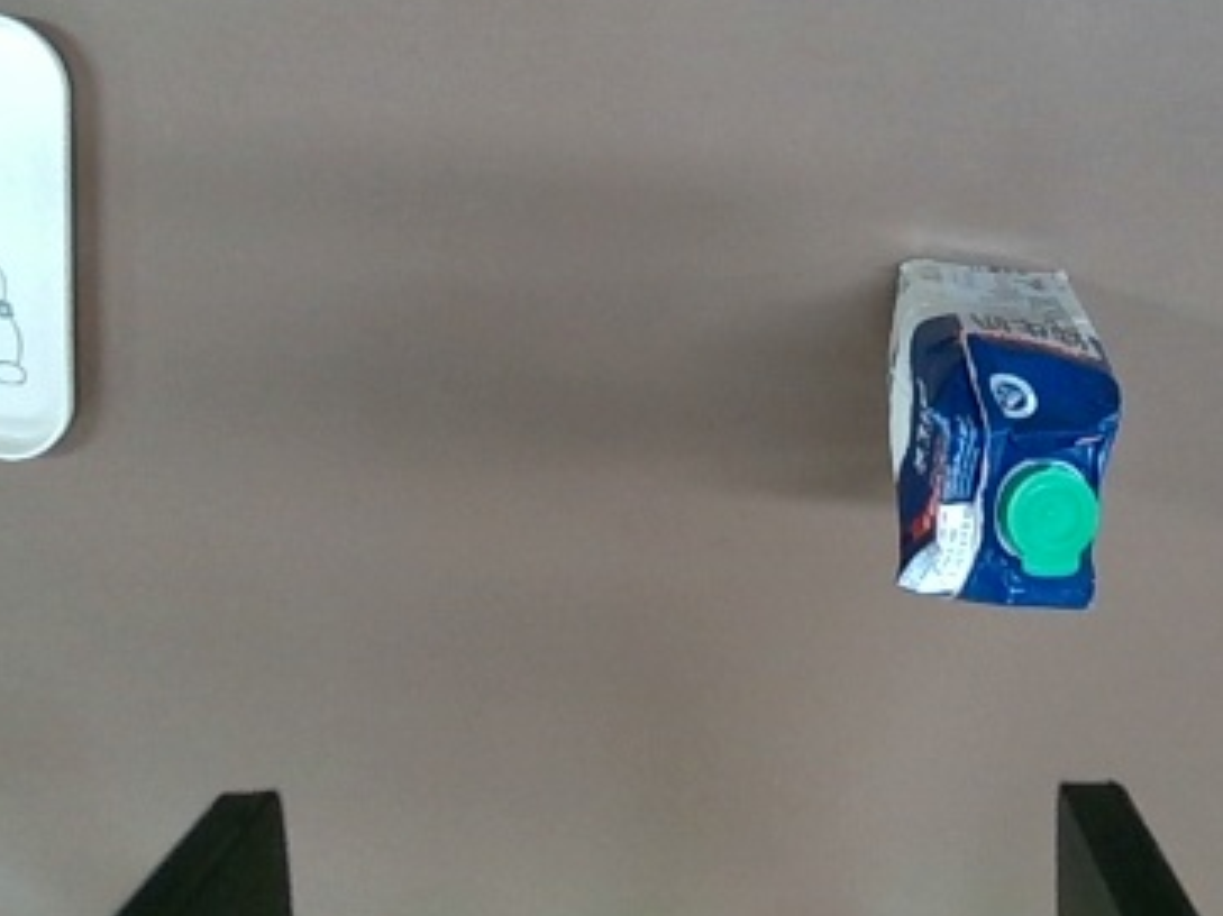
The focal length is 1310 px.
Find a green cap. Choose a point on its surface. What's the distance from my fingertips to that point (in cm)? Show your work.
Where the fingertips would meet: at (673, 806), depth ~ 16.4 cm
Green cap: at (1046, 503), depth ~ 41.6 cm
Forward = object depth - fingertip depth = 41.6 - 16.4 = 25.2 cm
Right of the fingertips ~ 10.2 cm
Down from the fingertips ~ -0.5 cm
Total distance = sqrt(forward**2 + right**2 + down**2) = sqrt(25.2**2 + 10.2**2 + (-0.5)**2) = 27.2 cm
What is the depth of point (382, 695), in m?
0.68
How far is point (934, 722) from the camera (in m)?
0.66
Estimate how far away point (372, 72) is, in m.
0.60
